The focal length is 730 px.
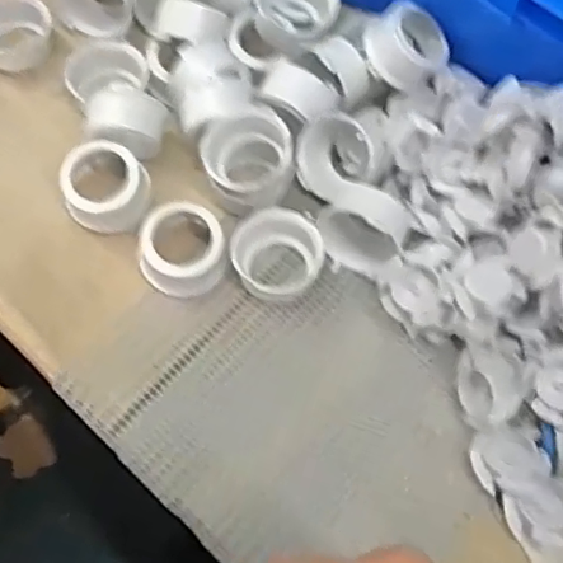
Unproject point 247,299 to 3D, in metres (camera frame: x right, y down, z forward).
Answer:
(-0.021, 0.011, 0.442)

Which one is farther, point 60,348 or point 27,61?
point 27,61

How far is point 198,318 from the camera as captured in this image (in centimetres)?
43.4

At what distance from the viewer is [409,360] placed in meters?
0.43

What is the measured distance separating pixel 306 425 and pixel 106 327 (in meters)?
0.13

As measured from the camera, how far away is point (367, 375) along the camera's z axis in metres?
0.43

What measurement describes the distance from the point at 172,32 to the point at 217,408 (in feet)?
0.81

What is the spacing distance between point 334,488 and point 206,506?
2.82 inches

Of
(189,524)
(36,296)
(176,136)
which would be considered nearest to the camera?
(189,524)

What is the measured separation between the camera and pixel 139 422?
1.325 ft

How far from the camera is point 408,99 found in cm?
48.3

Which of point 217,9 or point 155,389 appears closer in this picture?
point 155,389

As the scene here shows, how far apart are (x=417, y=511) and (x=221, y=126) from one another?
24.9cm

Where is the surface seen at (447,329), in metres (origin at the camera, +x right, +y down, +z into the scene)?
(0.094, 0.027, 0.417)

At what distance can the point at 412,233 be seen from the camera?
1.441ft

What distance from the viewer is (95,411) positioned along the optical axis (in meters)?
0.41

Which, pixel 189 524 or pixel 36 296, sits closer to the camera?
pixel 189 524

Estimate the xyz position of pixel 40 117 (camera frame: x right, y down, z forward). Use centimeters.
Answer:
(-16.4, -11.2, 48.5)

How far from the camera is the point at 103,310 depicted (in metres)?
0.44

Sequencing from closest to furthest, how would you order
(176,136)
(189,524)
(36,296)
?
(189,524)
(36,296)
(176,136)

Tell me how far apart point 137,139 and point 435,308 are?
21.2 centimetres

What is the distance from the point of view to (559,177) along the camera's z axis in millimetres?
413

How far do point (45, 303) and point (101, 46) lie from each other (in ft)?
0.59
